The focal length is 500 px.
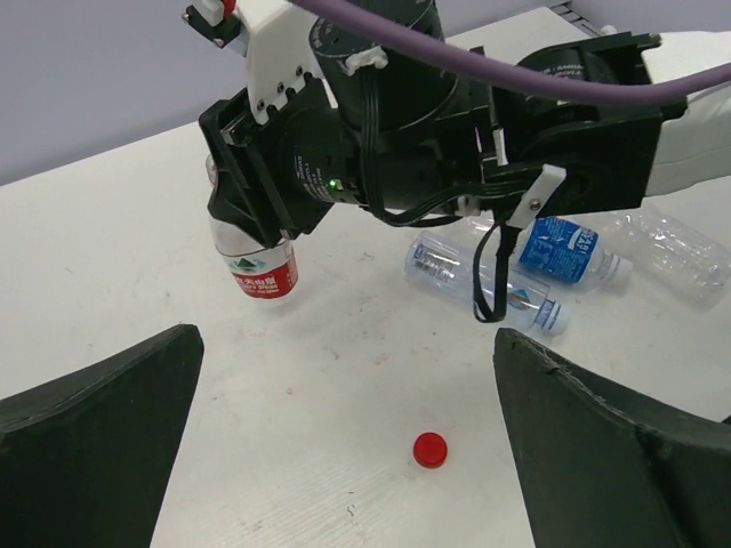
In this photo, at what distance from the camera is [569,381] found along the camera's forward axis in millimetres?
99

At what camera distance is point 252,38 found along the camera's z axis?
0.838 ft

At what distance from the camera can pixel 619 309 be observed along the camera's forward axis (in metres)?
0.558

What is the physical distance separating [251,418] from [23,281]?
0.338 meters

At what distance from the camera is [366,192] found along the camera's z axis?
274 millimetres

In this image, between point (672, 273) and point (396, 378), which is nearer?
point (396, 378)

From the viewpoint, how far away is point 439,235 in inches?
24.24

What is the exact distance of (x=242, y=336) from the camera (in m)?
0.542

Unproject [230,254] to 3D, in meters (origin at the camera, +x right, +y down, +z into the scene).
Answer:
(-0.115, -0.017, 0.421)

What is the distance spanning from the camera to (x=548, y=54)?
9.57 inches

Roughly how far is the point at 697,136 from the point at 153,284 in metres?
0.542

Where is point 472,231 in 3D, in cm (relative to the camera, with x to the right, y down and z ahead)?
(13.4, -5.3, 62.1)

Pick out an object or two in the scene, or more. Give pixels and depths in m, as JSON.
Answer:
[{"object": "red label", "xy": [264, 270], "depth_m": 0.441}, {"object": "pale-blue label", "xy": [459, 273], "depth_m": 0.586}, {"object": "blue label", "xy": [563, 251], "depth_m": 0.542}]

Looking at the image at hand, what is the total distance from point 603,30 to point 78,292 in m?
0.967

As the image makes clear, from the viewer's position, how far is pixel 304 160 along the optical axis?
0.959 ft

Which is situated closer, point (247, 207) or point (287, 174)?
point (287, 174)

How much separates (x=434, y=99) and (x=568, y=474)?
175 mm

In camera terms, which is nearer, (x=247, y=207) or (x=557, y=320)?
(x=247, y=207)
